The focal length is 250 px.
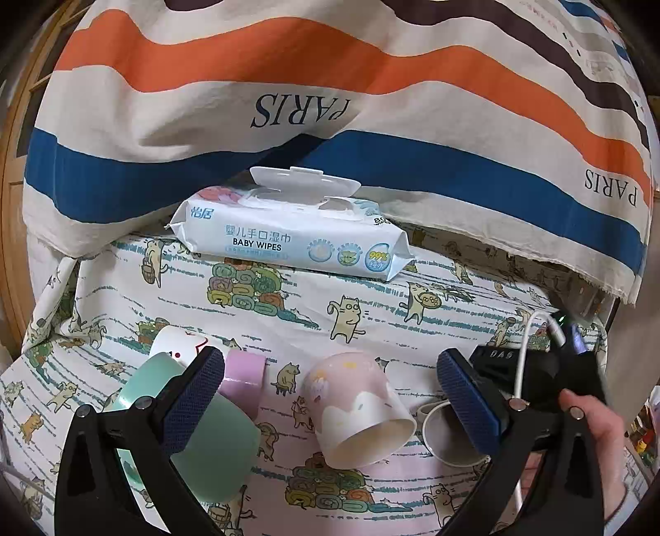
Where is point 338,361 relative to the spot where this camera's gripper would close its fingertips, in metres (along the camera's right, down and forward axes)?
(0.010, 0.043, 0.090)

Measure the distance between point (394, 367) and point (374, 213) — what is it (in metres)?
0.168

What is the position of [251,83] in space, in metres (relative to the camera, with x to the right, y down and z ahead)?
(-0.060, -0.150, 0.150)

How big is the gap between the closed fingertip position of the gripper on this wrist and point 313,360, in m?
0.137

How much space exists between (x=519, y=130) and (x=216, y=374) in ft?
1.274

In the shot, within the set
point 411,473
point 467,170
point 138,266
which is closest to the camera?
point 411,473

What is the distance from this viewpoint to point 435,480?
173 mm

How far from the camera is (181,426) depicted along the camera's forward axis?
66 mm

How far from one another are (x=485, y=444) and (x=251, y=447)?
0.468 feet

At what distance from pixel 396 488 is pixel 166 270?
30.0 cm

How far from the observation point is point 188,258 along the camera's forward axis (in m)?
0.210

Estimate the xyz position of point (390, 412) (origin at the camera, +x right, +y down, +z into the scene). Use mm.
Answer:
(47, 103, 168)

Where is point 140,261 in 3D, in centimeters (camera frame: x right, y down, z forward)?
(-19.0, -1.4, 20.4)

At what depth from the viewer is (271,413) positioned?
0.759 feet

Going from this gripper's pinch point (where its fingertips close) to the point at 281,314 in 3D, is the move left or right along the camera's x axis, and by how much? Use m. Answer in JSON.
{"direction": "left", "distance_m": 0.044}

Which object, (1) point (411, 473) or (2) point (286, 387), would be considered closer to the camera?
(1) point (411, 473)

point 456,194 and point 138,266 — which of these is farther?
point 456,194

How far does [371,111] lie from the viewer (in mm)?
245

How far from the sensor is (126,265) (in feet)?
0.671

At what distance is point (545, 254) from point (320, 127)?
0.352 m

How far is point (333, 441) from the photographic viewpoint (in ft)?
0.523

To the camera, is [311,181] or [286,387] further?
[286,387]

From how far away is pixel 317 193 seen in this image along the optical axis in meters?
0.238

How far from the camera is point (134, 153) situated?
142mm

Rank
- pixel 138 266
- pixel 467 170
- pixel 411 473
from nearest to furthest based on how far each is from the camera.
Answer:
pixel 411 473 < pixel 138 266 < pixel 467 170

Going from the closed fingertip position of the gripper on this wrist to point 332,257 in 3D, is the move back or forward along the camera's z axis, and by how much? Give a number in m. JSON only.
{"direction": "forward", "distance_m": 0.077}

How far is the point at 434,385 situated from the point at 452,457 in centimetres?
9.9
